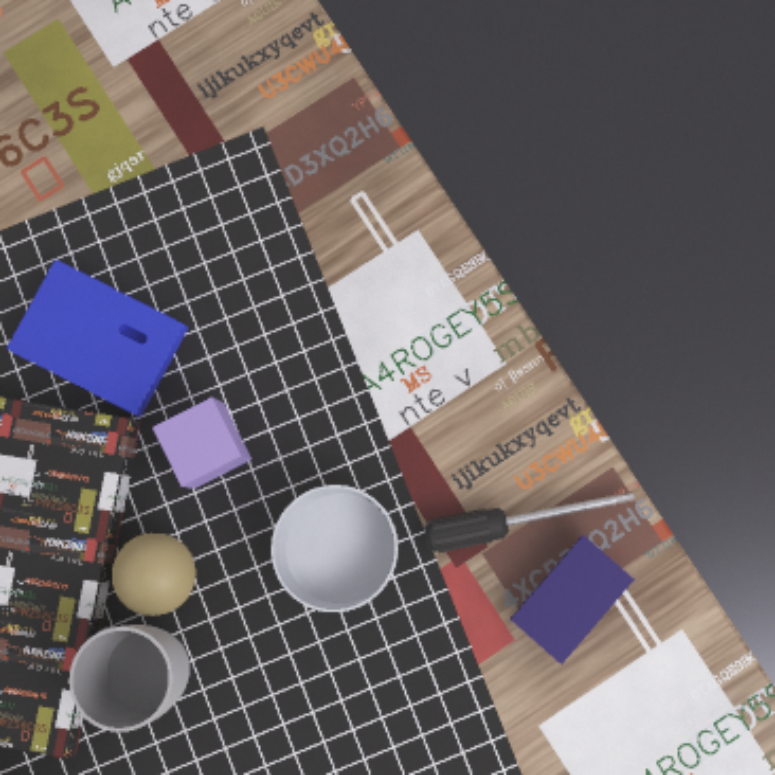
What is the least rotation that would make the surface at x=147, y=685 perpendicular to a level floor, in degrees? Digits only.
90

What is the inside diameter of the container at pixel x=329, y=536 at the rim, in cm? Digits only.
6

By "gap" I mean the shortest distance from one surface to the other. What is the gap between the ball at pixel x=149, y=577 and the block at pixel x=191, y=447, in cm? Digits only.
3

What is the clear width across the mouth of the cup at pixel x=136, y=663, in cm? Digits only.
5

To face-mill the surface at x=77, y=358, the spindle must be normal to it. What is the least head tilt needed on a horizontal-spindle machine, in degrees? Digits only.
90

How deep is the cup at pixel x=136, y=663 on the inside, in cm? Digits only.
6

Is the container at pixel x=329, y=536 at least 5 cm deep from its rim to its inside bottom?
No.

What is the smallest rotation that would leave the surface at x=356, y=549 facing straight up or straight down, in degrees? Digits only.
0

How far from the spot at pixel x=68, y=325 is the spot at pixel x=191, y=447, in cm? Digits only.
10

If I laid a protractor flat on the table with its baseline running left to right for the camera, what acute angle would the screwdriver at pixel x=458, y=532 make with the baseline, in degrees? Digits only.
11

